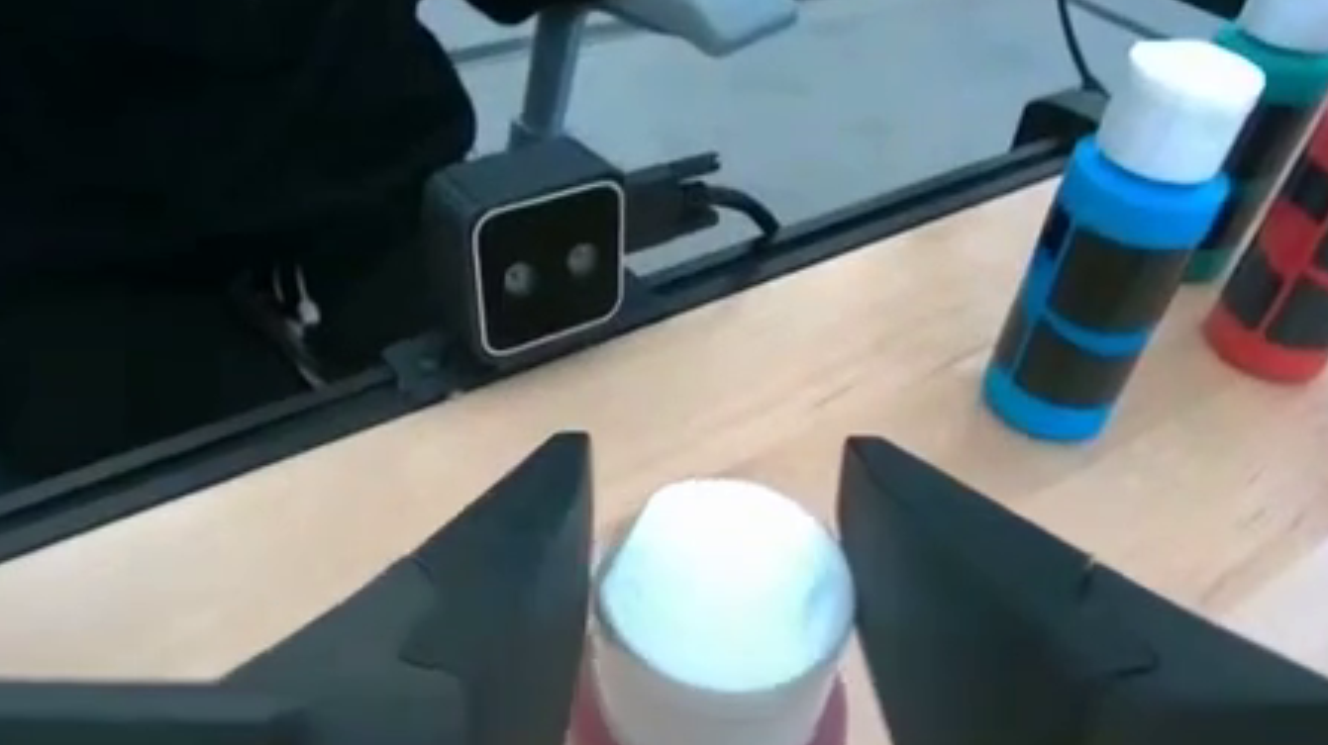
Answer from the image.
[INFO] the white-capped blue bottle located at (1145, 185)_width: 32 mm
[INFO] the white-capped blue bottle located at (1145, 185) end-to-end length: 101 mm
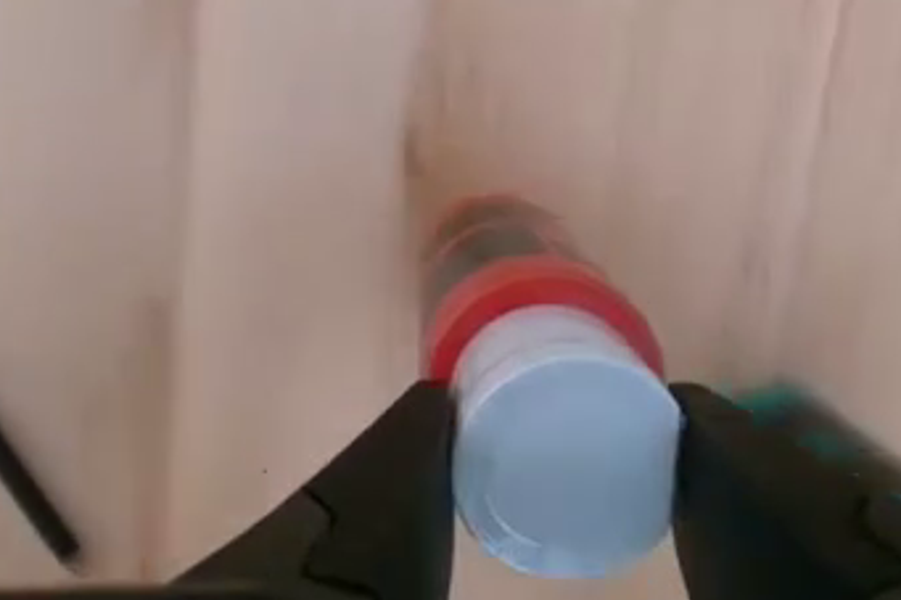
[INFO] the white cap located at (569, 421)_width: 24 mm
